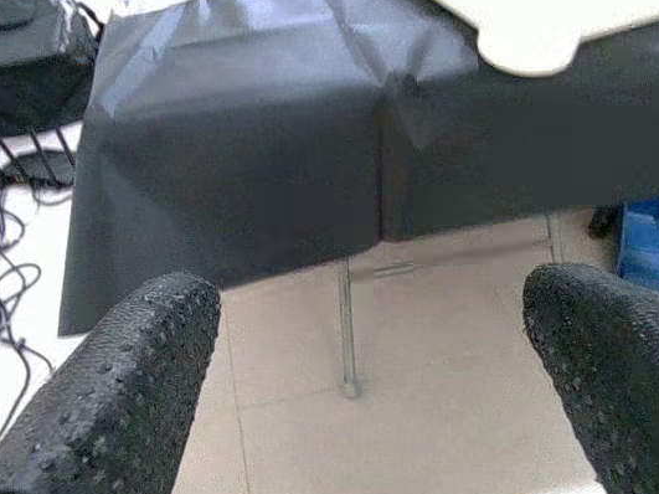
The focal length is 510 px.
What is the depth value of pixel column 278, row 36? about 32.7 centimetres
In terms of distance to the camera, which is greater: pixel column 260, row 153 or pixel column 392, row 485? pixel column 392, row 485
Of pixel column 631, row 241 and pixel column 209, row 227, which one is farther from the camera? pixel column 631, row 241
Which is closer to where the photo was taken from, pixel column 637, row 114 or pixel column 200, row 0? pixel column 637, row 114
Quick check: how far is pixel column 278, row 36 from pixel column 260, row 153? about 9.6 centimetres
